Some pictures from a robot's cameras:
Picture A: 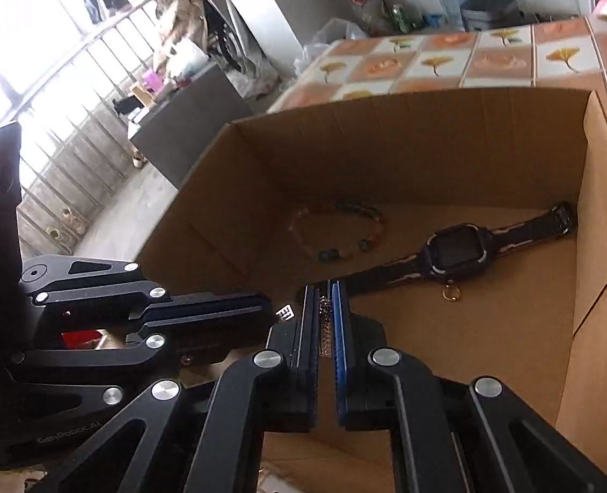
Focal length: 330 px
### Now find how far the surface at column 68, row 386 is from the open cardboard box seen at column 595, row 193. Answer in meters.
0.256 m

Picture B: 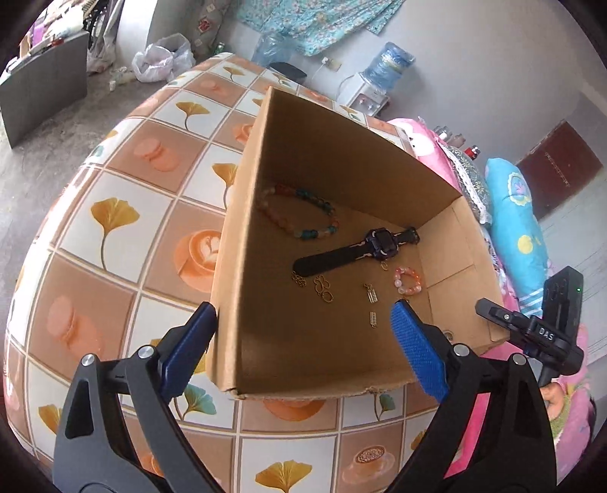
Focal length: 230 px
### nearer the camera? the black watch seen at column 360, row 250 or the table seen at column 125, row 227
the table

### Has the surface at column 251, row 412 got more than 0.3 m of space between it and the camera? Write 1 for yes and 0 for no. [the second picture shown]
0

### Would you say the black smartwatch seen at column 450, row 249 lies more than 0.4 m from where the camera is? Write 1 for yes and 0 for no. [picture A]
0

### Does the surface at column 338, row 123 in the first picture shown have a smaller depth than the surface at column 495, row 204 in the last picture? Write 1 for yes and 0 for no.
1

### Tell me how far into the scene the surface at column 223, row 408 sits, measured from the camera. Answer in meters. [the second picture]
0.138 m

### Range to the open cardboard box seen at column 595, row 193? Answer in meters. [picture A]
0.129 m

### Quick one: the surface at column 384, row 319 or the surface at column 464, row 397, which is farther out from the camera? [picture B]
the surface at column 384, row 319

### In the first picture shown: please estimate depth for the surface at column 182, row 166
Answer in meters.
1.525 m

